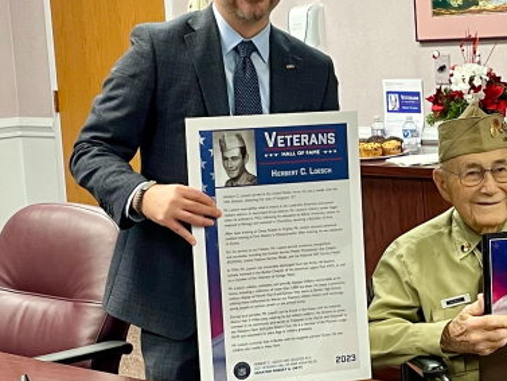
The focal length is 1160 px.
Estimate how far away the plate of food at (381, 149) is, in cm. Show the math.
Endpoints: (358, 149), (404, 146)
Actual size ≈ 18.7 cm
Size in the image = √((404 - 358)² + (149 - 146)²) = 46 px
Depth = focal length · actual size / size in the image = 1160 · 18.7 / 46 = 471.6 cm
